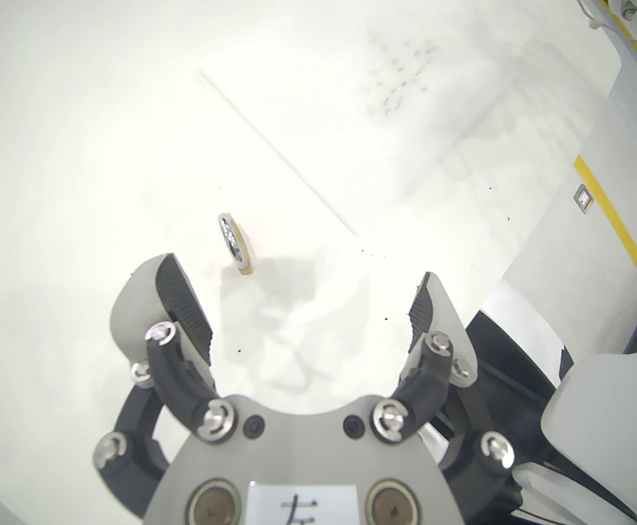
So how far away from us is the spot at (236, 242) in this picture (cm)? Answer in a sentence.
Seen from the camera, the spot at (236, 242) lies at a depth of 13.8 centimetres.
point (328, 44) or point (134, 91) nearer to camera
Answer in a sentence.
Between point (328, 44) and point (134, 91), the lens is nearest to point (134, 91).
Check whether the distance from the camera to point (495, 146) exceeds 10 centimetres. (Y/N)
Y.
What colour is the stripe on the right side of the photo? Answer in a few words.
Yellow
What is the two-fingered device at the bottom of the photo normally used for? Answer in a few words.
Gripping and picking up objects
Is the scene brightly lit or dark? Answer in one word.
Bright
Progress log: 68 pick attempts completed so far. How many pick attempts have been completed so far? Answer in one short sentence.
68 pick attempts have been completed so far.
